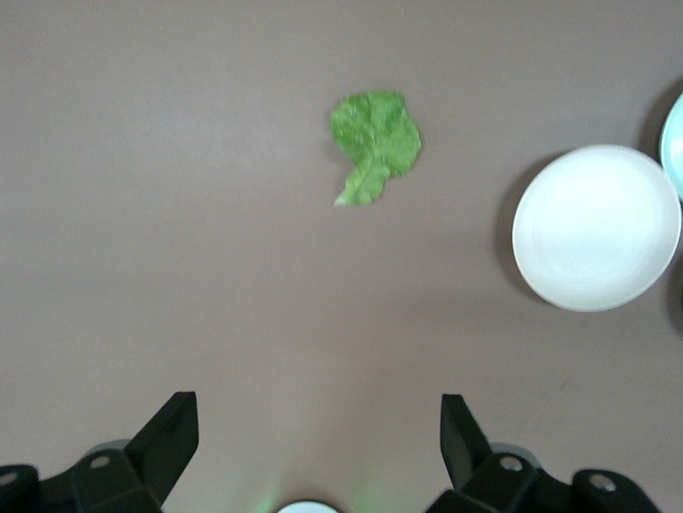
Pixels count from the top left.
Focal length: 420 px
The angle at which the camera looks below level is 79 degrees.
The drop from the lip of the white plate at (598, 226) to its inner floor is 1.7 centimetres.
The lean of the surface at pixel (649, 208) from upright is 72 degrees.
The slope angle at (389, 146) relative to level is 1 degree.
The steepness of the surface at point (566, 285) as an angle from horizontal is 15 degrees.
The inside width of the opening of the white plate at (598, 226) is 21.5 centimetres.
